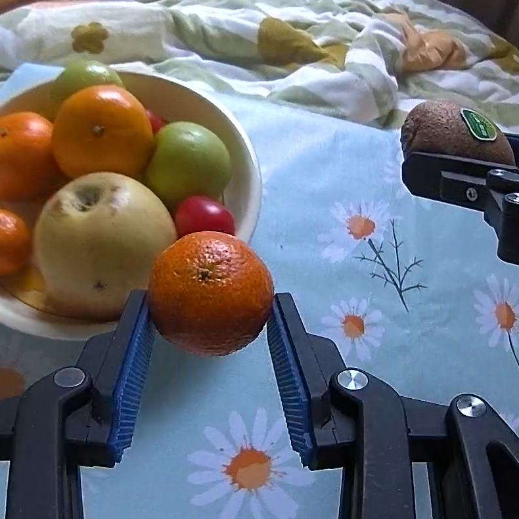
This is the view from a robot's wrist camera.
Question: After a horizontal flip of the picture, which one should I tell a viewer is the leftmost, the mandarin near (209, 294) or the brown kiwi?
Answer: the brown kiwi

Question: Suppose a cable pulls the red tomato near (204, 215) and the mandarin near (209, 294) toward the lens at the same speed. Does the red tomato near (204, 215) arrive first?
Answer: no

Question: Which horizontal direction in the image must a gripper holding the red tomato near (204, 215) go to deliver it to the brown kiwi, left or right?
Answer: right

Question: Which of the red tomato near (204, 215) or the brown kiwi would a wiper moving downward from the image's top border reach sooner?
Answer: the brown kiwi

